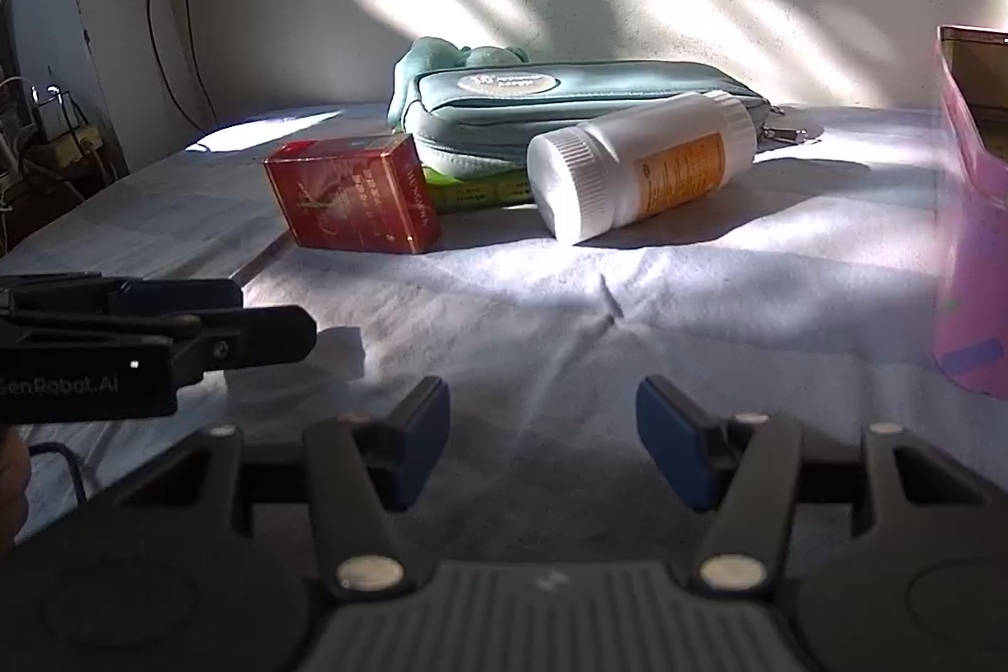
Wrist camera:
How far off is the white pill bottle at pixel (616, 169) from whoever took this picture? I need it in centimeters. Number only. 25.7
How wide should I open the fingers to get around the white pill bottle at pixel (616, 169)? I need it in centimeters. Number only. 4.8
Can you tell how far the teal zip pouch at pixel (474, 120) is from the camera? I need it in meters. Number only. 0.299
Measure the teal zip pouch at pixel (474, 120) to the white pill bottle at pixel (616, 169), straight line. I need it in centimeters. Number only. 8.4
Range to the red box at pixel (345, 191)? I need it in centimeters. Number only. 29.1
